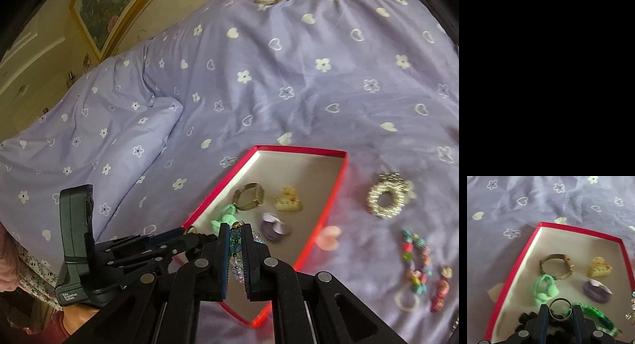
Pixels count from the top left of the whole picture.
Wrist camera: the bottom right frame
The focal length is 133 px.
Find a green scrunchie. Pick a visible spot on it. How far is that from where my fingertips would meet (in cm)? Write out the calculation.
Where the fingertips would meet: pixel (560, 310), depth ≈ 13.1 cm
Green scrunchie: pixel (544, 290), depth ≈ 20.4 cm
Forward = object depth - fingertip depth = 20.4 - 13.1 = 7.3 cm
Right of the fingertips ≈ -2.3 cm
Down from the fingertips ≈ -1.1 cm
Straight-line distance = √(forward² + right² + down²) = √(7.3² + (-2.3)² + (-1.1)²) = 7.7 cm
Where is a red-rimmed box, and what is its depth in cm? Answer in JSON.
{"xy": [628, 260], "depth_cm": 25.6}
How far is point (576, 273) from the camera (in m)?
0.248
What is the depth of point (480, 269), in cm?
21.4
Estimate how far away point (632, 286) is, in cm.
21.9
